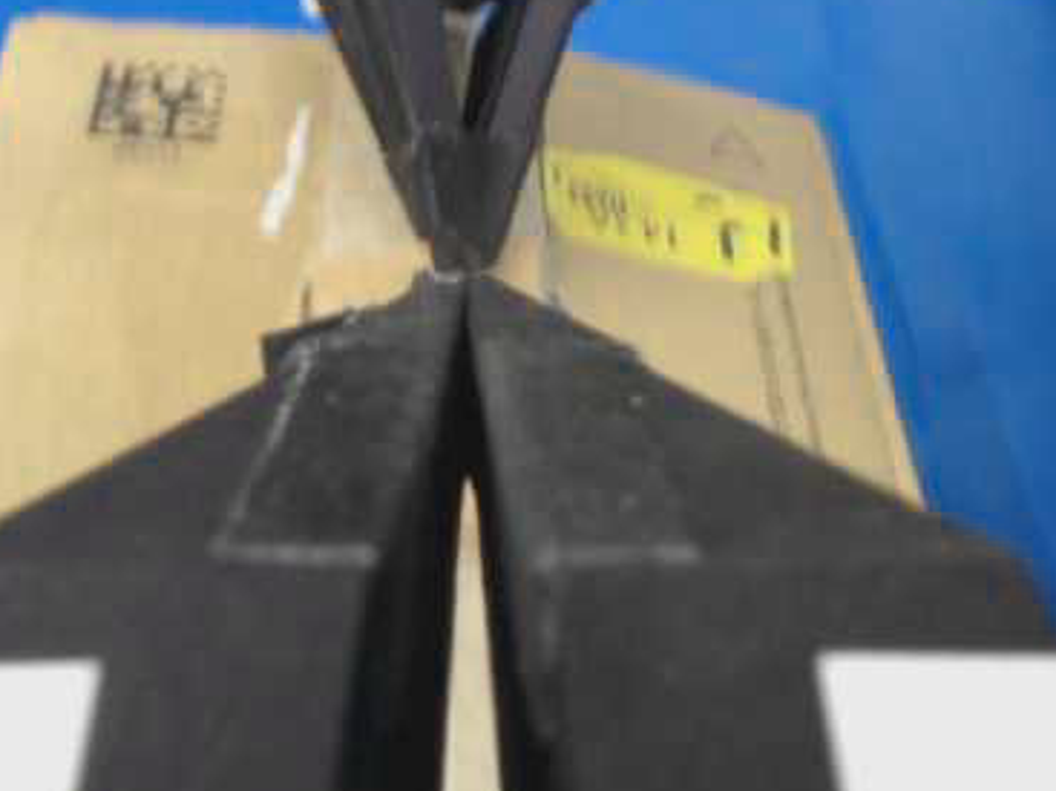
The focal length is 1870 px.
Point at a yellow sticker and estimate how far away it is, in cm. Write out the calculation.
Position in the image: (617, 205)
Opposite edges: (545, 187), (793, 249)
Size in the image = √((793 - 545)² + (249 - 187)²) = 256 px
Physical size ≈ 6.0 cm
Depth = focal length × physical size / size in the image = 1870 × 6.0 / 256 = 43.8 cm
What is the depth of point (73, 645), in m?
0.09
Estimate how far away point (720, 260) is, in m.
0.43
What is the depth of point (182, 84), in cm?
45.3
